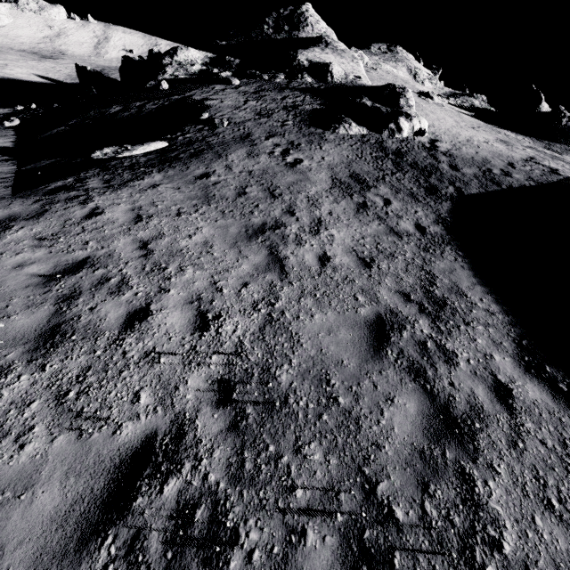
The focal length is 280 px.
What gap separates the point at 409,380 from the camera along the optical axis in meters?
4.30

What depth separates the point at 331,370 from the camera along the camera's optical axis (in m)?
4.32

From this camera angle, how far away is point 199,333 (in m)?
4.62

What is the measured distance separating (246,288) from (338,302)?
72.8 inches

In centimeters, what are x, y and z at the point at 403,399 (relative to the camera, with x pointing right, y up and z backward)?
(168, -162, -404)

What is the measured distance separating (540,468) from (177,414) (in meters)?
4.53

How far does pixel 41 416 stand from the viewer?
335cm

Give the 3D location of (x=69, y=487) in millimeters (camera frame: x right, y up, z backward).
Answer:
(-2198, -2070, -2912)

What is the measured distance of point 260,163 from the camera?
38.4 ft

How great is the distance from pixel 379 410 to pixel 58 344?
4627 mm

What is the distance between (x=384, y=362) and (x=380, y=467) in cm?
157

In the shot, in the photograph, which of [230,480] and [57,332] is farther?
[57,332]

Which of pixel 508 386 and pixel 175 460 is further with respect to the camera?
pixel 508 386

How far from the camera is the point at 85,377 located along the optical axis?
3.79 m

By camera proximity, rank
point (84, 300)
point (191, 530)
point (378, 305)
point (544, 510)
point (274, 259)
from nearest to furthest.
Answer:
point (191, 530)
point (544, 510)
point (84, 300)
point (378, 305)
point (274, 259)

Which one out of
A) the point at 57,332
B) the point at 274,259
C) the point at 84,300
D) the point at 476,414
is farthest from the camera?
the point at 274,259

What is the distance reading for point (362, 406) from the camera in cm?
390

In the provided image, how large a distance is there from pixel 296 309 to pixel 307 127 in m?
14.8

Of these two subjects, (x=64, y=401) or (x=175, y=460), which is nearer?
(x=175, y=460)

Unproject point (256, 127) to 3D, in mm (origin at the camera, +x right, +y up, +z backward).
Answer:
(-1519, 8510, -15430)

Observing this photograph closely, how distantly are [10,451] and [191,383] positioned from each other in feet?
6.33

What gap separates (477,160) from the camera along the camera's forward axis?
50.4ft

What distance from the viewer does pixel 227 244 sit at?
685cm
